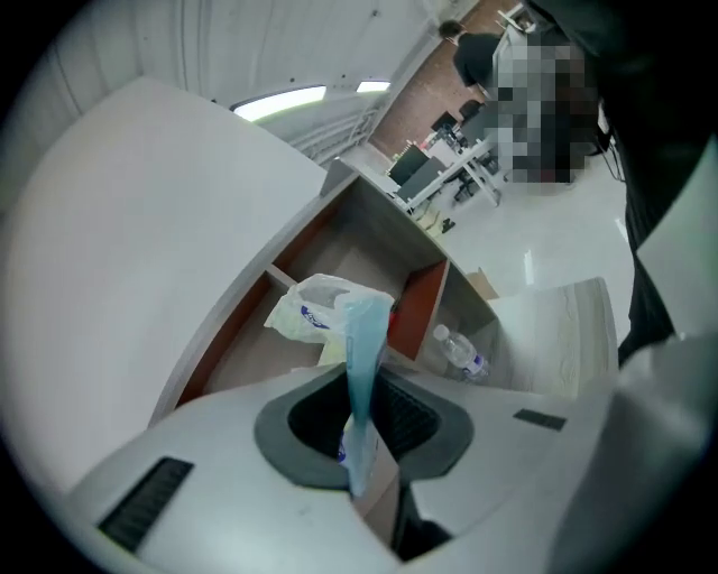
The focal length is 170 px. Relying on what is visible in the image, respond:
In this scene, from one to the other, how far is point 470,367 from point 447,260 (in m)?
0.261

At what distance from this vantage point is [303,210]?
374mm

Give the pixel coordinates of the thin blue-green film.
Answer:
(362, 369)

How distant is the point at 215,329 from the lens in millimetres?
159

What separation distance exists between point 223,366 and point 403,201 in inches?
120.13

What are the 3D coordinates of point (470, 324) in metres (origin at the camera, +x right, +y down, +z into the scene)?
(0.378, 0.139, 0.510)

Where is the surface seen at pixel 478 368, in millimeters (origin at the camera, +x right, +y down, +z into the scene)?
(289, 206, 338)

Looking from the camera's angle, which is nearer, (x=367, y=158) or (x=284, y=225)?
(x=284, y=225)

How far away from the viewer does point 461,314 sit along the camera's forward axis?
50.4 cm

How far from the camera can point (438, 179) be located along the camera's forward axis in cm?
199.5

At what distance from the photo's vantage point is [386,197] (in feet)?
1.048

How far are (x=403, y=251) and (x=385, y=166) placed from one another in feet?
18.564

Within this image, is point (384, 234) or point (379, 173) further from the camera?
point (379, 173)

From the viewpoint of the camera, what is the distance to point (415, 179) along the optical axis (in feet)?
7.172

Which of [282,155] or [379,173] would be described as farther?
[379,173]

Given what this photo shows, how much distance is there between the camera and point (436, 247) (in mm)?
360

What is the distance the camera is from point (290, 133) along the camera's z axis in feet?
6.859

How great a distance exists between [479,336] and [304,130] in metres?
3.689
